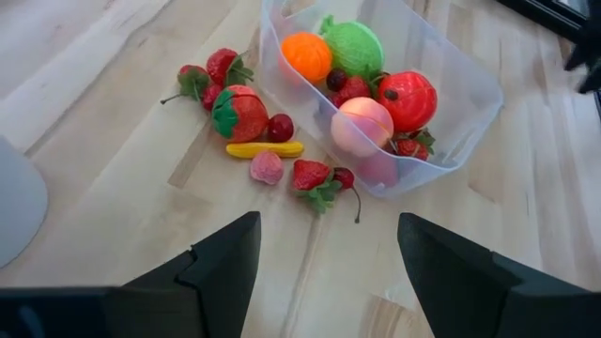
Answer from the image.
- Sweeping a ruler's edge bottom-to-top across the picture, which object does it meet first, the green ball at (351, 40) or the big strawberry at (240, 120)?
- The big strawberry
- In the picture, if the big strawberry at (240, 120) slid a little to the left, would the sideways gap between the big strawberry at (240, 120) and the green ball at (351, 40) widen?
- Yes
- Reading across the image the way English is read, which one comes later, the big strawberry at (240, 120) or the green ball at (351, 40)?
- The green ball
